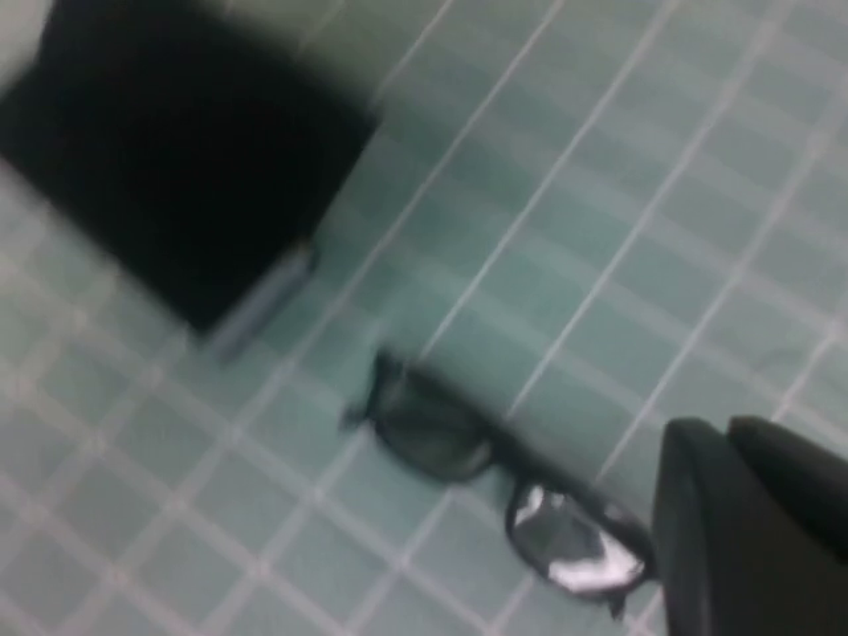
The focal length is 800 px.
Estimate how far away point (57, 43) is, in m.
0.388
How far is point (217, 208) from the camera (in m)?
0.363
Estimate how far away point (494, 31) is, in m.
0.434
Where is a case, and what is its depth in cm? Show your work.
Location: (187, 159)
Edge pixels: (32, 64), (312, 238)
Apparent span = sqrt((312 - 32)**2 + (238 - 64)**2) = 330 px
Physical span ~ 16.2 cm
Depth = focal length * physical span / apparent span = 800 * 16.2 / 330 = 39.3 cm
